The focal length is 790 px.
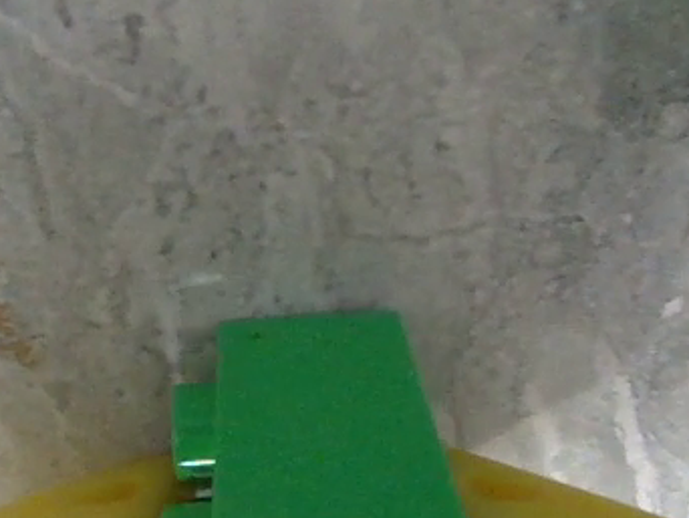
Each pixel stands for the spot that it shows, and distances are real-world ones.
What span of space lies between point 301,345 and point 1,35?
0.133 ft

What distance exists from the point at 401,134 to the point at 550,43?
1.7cm

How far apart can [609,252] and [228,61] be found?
0.048m

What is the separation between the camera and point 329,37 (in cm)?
7.1

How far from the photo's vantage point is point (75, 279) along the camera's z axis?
0.077 metres

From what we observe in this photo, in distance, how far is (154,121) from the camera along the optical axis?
7.1 centimetres

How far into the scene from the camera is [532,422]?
10.1 centimetres

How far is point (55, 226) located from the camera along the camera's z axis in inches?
2.92

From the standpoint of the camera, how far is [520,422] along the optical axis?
0.101 meters

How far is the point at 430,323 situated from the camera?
9.0 centimetres

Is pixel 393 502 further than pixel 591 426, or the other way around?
pixel 591 426

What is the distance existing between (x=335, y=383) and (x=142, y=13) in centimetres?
3.8

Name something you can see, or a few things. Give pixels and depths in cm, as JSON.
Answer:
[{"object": "green lego", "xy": [327, 474], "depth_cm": 6.6}]

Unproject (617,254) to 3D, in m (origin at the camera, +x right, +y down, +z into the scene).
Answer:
(0.030, -0.001, 0.091)

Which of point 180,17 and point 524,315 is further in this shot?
point 524,315

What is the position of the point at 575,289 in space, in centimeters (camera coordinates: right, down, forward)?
(2.6, 0.3, 9.2)

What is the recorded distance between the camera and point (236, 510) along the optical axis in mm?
63
